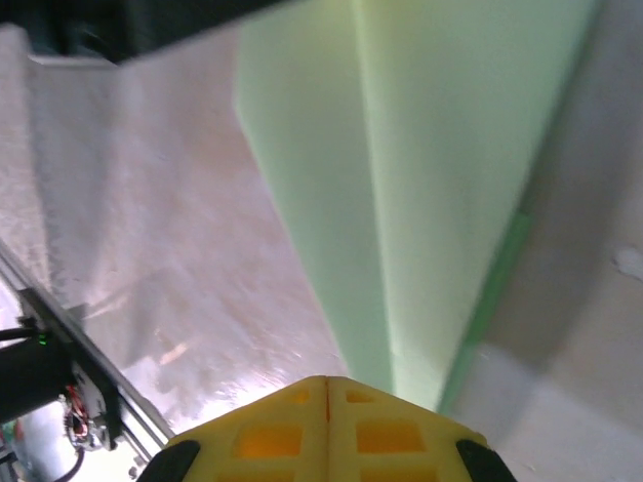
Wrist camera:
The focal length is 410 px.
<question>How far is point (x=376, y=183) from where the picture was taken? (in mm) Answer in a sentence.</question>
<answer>From the lens, point (x=376, y=183) is about 114 millimetres away.</answer>
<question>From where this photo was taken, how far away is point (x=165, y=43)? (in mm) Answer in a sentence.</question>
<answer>The distance from the camera to point (x=165, y=43) is 73 millimetres.</answer>
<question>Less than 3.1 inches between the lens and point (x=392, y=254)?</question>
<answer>no</answer>
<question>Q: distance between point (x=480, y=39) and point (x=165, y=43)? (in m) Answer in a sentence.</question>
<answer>A straight line from point (x=480, y=39) to point (x=165, y=43) would be 0.066 metres long.</answer>
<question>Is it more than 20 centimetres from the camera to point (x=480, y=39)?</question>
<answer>no</answer>
